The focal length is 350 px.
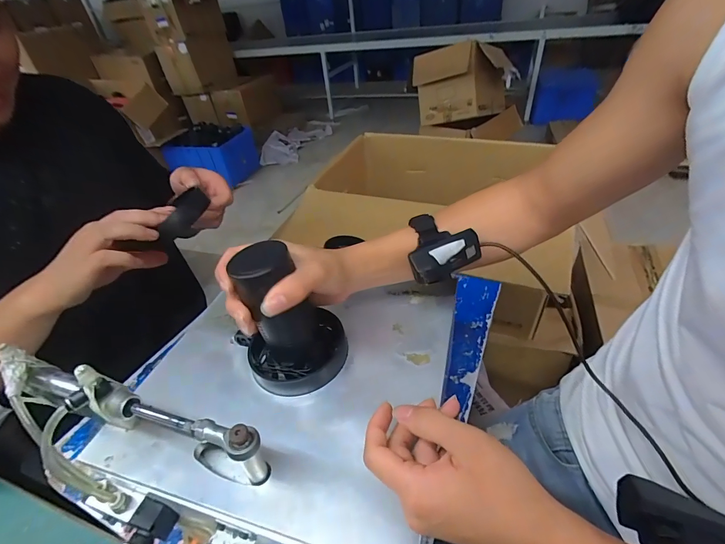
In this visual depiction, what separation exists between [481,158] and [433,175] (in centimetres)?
17.0

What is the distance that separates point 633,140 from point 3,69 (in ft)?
2.200

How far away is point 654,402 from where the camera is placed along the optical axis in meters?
0.297

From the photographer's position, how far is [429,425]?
0.238 meters

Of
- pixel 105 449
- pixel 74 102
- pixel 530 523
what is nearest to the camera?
pixel 530 523

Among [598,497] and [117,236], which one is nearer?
[598,497]

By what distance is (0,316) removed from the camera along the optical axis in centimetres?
41.1

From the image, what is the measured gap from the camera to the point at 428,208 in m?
0.829

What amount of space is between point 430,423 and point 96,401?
0.838 feet

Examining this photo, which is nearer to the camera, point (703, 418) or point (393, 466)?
point (393, 466)

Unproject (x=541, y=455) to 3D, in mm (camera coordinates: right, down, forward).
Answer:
(207, 212, 406)

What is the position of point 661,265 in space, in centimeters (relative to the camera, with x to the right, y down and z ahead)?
(94.9, -2.1, 111.4)

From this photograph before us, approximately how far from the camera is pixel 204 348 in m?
0.389

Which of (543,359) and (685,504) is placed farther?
(543,359)

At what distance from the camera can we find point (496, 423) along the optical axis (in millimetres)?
459

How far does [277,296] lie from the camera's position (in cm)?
28.5

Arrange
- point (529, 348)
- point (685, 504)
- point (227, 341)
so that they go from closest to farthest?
point (685, 504) → point (227, 341) → point (529, 348)

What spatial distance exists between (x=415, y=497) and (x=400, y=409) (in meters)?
0.058

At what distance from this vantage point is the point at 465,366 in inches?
20.75

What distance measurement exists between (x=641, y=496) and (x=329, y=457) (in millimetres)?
219

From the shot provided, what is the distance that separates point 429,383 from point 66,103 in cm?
73.5

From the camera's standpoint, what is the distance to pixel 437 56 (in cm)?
216.0

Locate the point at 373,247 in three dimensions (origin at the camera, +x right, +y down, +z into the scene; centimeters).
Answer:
(1.2, -2.5, 36.7)
